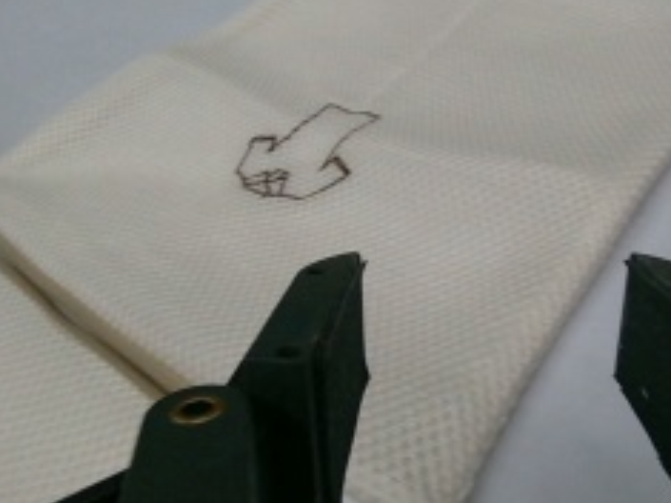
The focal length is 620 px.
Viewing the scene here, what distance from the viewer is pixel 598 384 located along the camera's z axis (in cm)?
16.9

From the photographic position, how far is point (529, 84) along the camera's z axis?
0.913ft

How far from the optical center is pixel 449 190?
0.240 metres

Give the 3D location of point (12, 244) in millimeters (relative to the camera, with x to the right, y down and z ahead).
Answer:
(-138, -3, 296)

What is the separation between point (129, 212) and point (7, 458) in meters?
0.115

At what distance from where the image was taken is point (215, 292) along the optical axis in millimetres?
236

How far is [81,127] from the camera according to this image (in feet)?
1.166

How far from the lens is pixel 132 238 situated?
275mm

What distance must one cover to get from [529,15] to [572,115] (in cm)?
9.3

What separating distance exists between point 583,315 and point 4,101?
0.374 meters

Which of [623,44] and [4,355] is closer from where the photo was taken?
[4,355]

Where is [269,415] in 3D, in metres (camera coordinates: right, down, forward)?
(-0.007, 0.020, 0.075)

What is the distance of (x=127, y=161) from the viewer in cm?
32.3

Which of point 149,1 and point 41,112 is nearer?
point 41,112

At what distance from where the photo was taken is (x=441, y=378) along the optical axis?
185 mm

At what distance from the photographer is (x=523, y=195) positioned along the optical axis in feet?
0.749

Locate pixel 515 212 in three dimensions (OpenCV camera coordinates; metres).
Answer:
(0.067, -0.014, 0.224)

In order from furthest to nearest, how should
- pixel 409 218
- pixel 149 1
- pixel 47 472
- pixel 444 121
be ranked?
pixel 149 1 > pixel 444 121 > pixel 409 218 > pixel 47 472

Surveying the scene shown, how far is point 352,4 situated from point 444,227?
0.685 ft

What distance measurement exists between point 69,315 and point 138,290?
2.6 cm

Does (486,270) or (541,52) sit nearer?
(486,270)

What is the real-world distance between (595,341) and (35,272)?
0.725ft

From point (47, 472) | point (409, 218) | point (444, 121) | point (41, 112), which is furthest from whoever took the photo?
point (41, 112)
